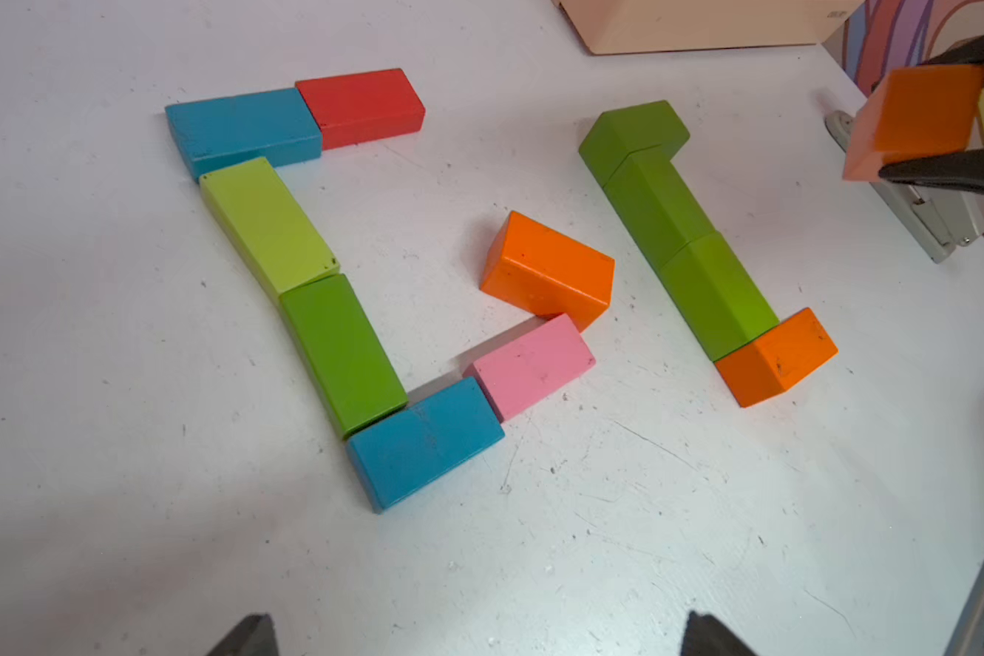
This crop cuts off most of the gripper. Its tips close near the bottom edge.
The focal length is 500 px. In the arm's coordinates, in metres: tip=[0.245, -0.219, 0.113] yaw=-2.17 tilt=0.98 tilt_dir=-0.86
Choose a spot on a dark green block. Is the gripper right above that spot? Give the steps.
Dark green block: pixel (347, 360)
Where the gripper would land: (375, 636)
Gap right in the image ~ -0.022 m
Gap up in the image ~ 0.093 m
Image right, in the arm's axes = (cos(yaw), sin(yaw)) = (cos(-2.17), sin(-2.17)) = (-0.564, -0.826)
Image up, in the arm's axes = (-sin(yaw), cos(yaw)) = (0.826, -0.564)
Move = gap right * image right + gap up * image up = -0.022 * (-0.564, -0.826) + 0.093 * (0.826, -0.564) = (0.089, -0.034) m
Target = tip + move = (0.245, -0.219) + (0.089, -0.034) = (0.334, -0.253) m
Length of the move = sqrt(0.089**2 + (-0.034)**2) = 0.095 m
Lined up (within 0.02 m)? 0.095 >= 0.02, so no
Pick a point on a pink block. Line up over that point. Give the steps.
Pink block: pixel (543, 360)
Where the gripper would land: (375, 636)
Gap right in the image ~ 0.065 m
Gap up in the image ~ 0.106 m
Image right, in the arm's axes = (cos(yaw), sin(yaw)) = (cos(-2.17), sin(-2.17)) = (-0.564, -0.826)
Image up, in the arm's axes = (-sin(yaw), cos(yaw)) = (0.826, -0.564)
Move = gap right * image right + gap up * image up = 0.065 * (-0.564, -0.826) + 0.106 * (0.826, -0.564) = (0.051, -0.113) m
Target = tip + move = (0.245, -0.219) + (0.051, -0.113) = (0.296, -0.332) m
Length of the move = sqrt(0.051**2 + (-0.113)**2) = 0.124 m
Lined up before the move (within 0.02 m)? 0.124 >= 0.02, so no
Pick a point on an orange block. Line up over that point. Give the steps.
Orange block: pixel (554, 276)
Where the gripper would land: (375, 636)
Gap right in the image ~ 0.066 m
Gap up in the image ~ 0.141 m
Image right, in the arm's axes = (cos(yaw), sin(yaw)) = (cos(-2.17), sin(-2.17)) = (-0.564, -0.826)
Image up, in the arm's axes = (-sin(yaw), cos(yaw)) = (0.826, -0.564)
Move = gap right * image right + gap up * image up = 0.066 * (-0.564, -0.826) + 0.141 * (0.826, -0.564) = (0.079, -0.134) m
Target = tip + move = (0.245, -0.219) + (0.079, -0.134) = (0.324, -0.353) m
Length of the move = sqrt(0.079**2 + (-0.134)**2) = 0.156 m
Lined up before the move (within 0.02 m)? 0.156 >= 0.02, so no
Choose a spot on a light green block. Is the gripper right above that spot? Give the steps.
Light green block: pixel (273, 234)
Where the gripper would land: (375, 636)
Gap right in the image ~ -0.058 m
Gap up in the image ~ 0.142 m
Image right, in the arm's axes = (cos(yaw), sin(yaw)) = (cos(-2.17), sin(-2.17)) = (-0.564, -0.826)
Image up, in the arm's axes = (-sin(yaw), cos(yaw)) = (0.826, -0.564)
Move = gap right * image right + gap up * image up = -0.058 * (-0.564, -0.826) + 0.142 * (0.826, -0.564) = (0.150, -0.032) m
Target = tip + move = (0.245, -0.219) + (0.150, -0.032) = (0.395, -0.251) m
Length of the move = sqrt(0.150**2 + (-0.032)**2) = 0.153 m
Lined up (within 0.02 m)? 0.153 >= 0.02, so no
